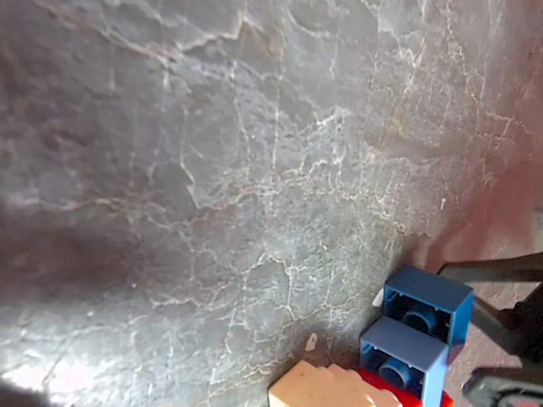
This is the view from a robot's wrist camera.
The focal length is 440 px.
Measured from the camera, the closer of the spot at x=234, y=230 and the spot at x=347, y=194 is the spot at x=234, y=230.
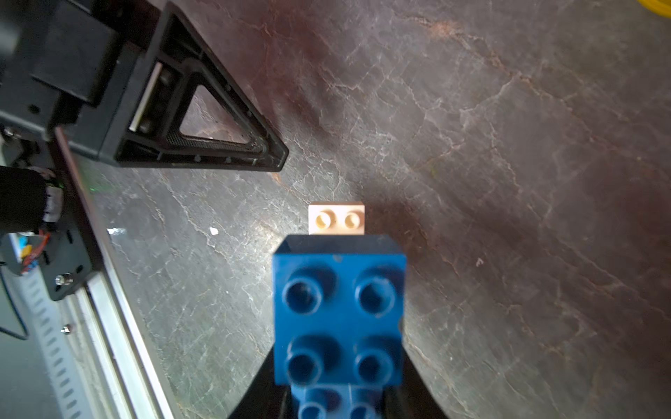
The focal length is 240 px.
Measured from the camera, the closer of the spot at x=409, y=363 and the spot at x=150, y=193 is the spot at x=409, y=363.
